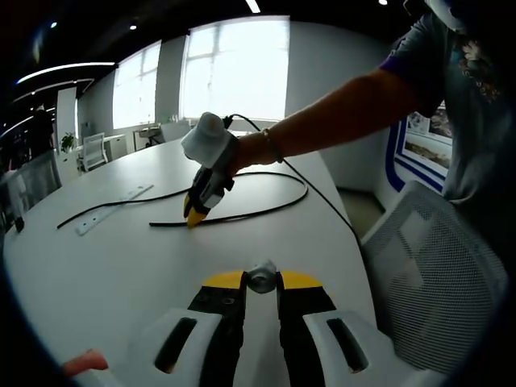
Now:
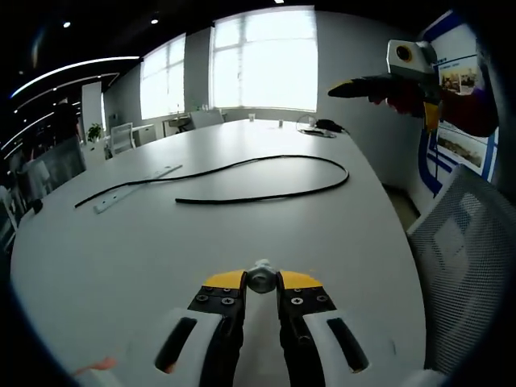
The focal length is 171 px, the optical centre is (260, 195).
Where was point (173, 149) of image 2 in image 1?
[145, 166]
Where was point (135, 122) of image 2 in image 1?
[107, 132]
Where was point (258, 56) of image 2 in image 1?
[229, 67]
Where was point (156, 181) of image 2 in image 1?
[130, 202]
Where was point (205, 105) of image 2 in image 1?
[175, 115]
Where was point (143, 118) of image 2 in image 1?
[115, 127]
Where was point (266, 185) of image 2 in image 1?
[231, 205]
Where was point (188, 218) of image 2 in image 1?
[164, 239]
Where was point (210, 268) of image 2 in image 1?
[187, 284]
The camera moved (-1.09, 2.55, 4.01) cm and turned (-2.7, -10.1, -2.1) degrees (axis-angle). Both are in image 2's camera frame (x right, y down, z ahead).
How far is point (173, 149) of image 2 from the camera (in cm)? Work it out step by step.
Same point in image 1: (145, 166)
Lens distortion: too large to triangulate
Depth ≈ 67.8 cm
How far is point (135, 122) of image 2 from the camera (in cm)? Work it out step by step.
Same point in image 1: (107, 132)
Lens distortion: too large to triangulate
Depth ≈ 370.1 cm
